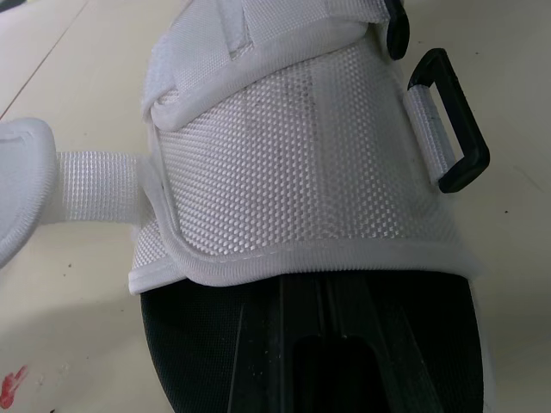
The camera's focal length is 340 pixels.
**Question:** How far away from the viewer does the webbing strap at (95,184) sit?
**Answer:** Roughly 98 millimetres from the viewpoint.

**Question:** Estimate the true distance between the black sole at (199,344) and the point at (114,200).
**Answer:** Straight line: 48 millimetres.

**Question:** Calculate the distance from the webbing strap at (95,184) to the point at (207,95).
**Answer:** Looks like 42 millimetres.

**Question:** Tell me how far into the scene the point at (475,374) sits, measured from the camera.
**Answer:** It's about 85 millimetres away.

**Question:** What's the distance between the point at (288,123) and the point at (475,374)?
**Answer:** approx 79 millimetres

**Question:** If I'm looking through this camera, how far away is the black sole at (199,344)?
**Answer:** 92 millimetres from the camera.

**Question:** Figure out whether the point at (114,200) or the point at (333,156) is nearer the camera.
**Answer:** The point at (333,156) is nearer.

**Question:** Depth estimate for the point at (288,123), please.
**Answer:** The camera is 80 millimetres from the point at (288,123).

